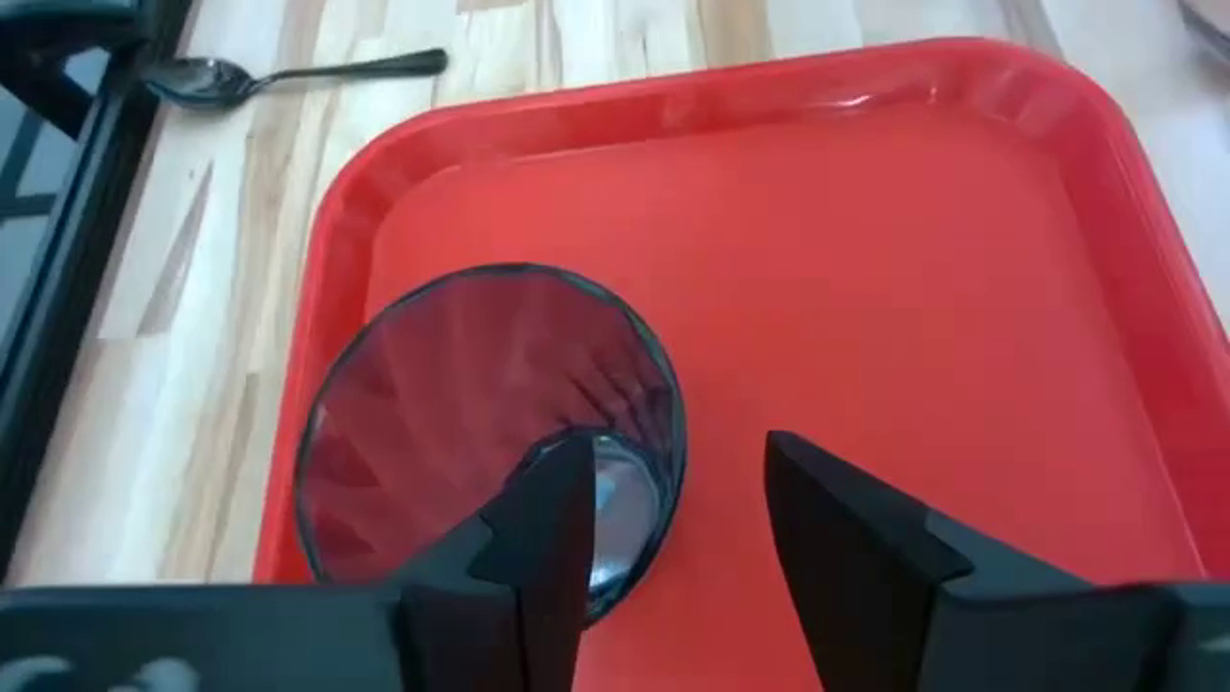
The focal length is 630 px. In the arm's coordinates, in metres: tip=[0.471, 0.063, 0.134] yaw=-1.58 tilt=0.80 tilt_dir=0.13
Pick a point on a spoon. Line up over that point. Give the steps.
Spoon: pixel (212, 77)
Where the gripper would land: (705, 558)
Offset right in the image ~ -0.267 m
Offset up in the image ~ 0.270 m
Image right, in the arm's axes = (cos(yaw), sin(yaw)) = (cos(-1.58), sin(-1.58)) = (-0.009, -1.000)
Image up, in the arm's axes = (-sin(yaw), cos(yaw)) = (1.000, -0.009)
Move = offset right * image right + offset up * image up = -0.267 * (-0.009, -1.000) + 0.270 * (1.000, -0.009) = (0.272, 0.265) m
Target = tip + move = (0.471, 0.063) + (0.272, 0.265) = (0.743, 0.328) m
Distance to move = sqrt(0.272**2 + 0.265**2) = 0.380 m
Already lined up (within 0.02 m)? 0.380 >= 0.02, so no
